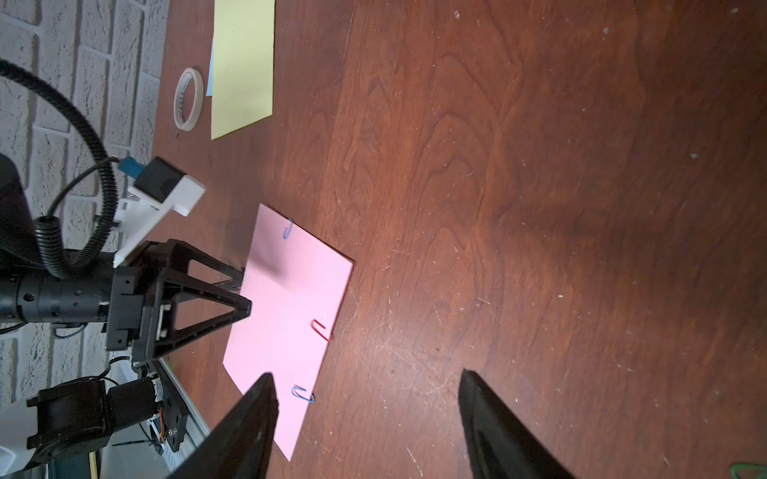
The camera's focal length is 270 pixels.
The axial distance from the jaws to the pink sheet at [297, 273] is 164 millimetres.
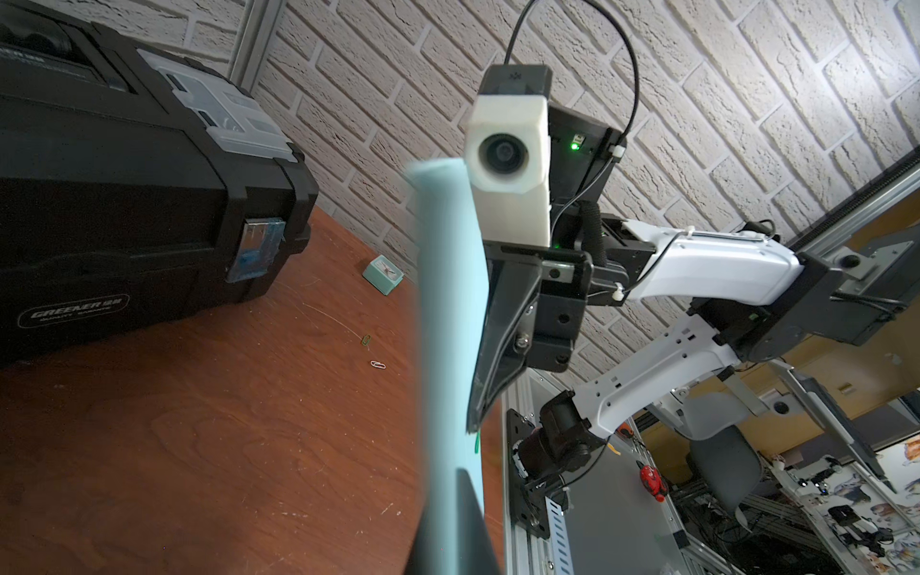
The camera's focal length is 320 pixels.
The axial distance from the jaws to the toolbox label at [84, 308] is 153 millimetres.
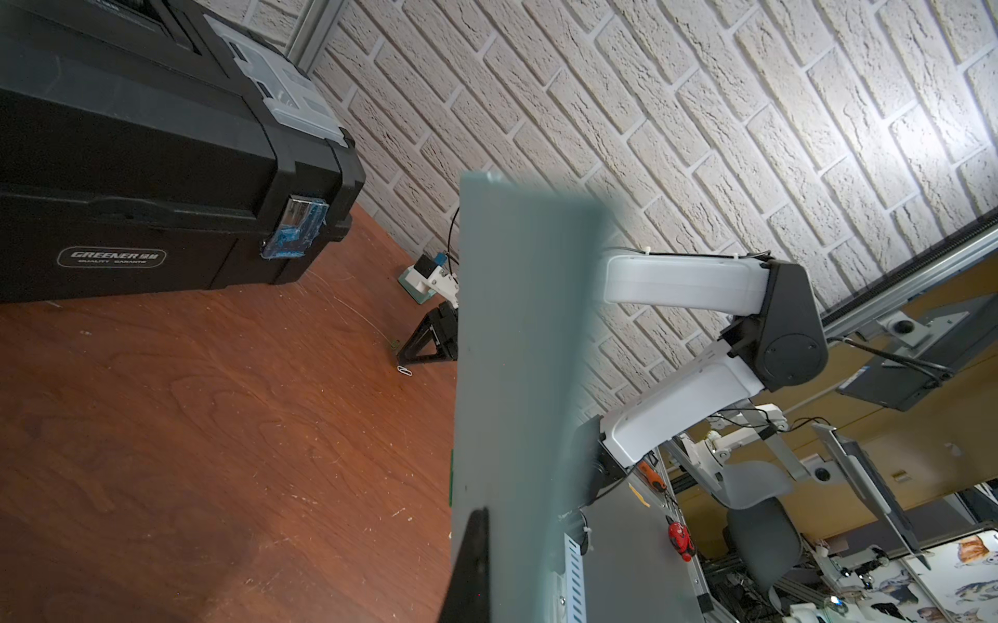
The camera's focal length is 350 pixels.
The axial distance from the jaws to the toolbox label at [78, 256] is 176 millimetres.
